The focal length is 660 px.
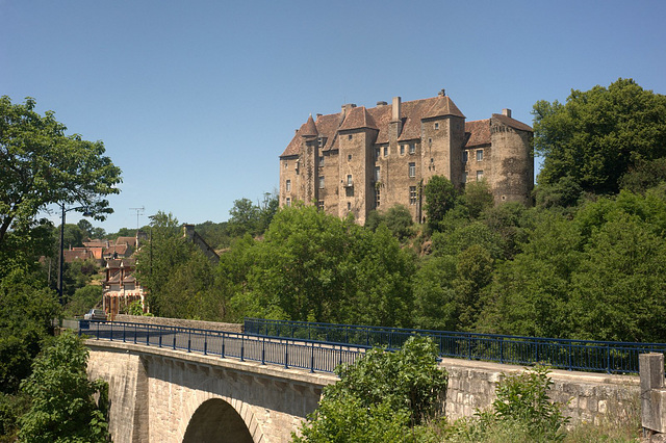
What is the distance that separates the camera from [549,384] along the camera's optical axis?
11.5 metres

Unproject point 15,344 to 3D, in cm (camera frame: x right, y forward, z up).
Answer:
(-1362, 2827, -528)

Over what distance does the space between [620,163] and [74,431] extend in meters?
49.8

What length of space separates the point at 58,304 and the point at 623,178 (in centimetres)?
4488

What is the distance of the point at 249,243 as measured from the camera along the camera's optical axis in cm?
5422

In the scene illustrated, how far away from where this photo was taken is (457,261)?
51062mm

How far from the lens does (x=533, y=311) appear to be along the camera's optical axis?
29.9 metres

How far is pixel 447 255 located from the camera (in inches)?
2152

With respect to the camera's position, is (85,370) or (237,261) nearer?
(85,370)

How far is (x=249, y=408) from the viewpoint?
18156mm

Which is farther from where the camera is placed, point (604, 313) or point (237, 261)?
point (237, 261)

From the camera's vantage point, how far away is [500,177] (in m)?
70.4

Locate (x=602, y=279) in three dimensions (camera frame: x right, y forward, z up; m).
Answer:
(10.90, 26.75, -2.34)

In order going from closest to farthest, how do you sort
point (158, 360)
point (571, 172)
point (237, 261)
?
point (158, 360) → point (237, 261) → point (571, 172)

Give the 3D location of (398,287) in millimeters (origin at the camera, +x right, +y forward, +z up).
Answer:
(3923, 39812, -3986)

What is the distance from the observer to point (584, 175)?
59.8 meters

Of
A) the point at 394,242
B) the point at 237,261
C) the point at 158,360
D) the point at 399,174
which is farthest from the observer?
the point at 399,174

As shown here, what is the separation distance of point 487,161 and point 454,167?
3729 millimetres

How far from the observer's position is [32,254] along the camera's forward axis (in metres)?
34.8

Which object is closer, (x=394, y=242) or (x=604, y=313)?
(x=604, y=313)

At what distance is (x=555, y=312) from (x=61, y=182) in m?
24.5

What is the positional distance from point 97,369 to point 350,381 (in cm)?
1614

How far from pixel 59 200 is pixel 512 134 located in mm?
50132
